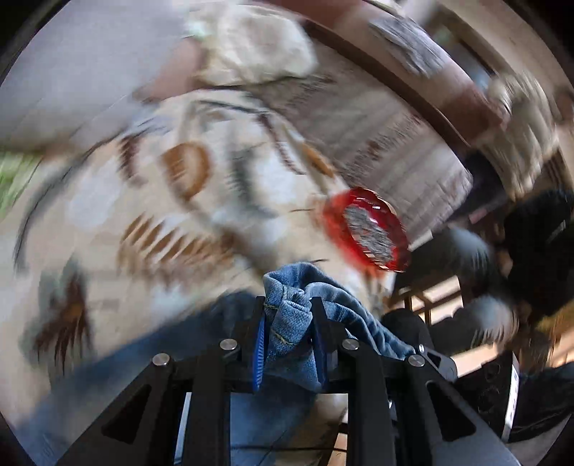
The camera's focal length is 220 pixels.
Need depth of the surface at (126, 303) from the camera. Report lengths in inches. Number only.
7.5

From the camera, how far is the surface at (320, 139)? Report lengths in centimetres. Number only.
52.5

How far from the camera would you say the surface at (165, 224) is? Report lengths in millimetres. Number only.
261

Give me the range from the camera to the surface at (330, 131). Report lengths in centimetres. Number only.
51.5

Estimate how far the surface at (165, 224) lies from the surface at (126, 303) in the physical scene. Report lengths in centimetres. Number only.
11.6

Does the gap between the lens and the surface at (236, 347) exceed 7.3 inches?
nope

